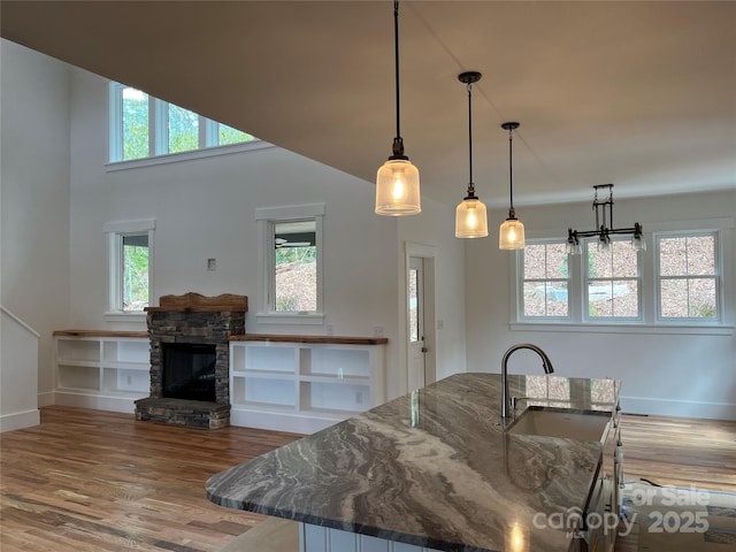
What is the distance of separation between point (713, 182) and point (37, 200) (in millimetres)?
8392

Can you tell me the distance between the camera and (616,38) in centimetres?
218

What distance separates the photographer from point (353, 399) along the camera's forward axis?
564 centimetres

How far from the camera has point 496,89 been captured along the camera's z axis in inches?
108

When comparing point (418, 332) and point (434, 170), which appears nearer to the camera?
point (434, 170)

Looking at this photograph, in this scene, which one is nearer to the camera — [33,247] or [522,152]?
[522,152]

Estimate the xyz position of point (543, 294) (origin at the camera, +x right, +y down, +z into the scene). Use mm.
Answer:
(2325, 252, 6949)

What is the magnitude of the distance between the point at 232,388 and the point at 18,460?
2.10 m

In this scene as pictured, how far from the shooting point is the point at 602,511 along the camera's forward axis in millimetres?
2018

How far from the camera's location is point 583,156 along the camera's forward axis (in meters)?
4.21

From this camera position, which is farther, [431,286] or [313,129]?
[431,286]

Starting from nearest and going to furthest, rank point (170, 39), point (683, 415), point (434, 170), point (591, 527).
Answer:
point (591, 527) → point (170, 39) → point (434, 170) → point (683, 415)

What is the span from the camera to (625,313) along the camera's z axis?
6504mm

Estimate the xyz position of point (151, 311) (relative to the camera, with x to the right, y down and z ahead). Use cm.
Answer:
(-270, 44, 652)

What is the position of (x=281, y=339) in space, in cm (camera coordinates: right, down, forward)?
(-95, 70, 572)

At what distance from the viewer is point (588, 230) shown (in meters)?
6.68

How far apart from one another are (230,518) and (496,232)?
198 inches

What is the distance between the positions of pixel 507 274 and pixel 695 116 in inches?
157

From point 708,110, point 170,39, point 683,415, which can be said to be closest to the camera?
point 170,39

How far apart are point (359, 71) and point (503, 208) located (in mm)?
4845

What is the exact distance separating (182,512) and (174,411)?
2657 millimetres

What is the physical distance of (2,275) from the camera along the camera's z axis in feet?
22.5

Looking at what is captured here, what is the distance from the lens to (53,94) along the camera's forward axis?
7.57 metres
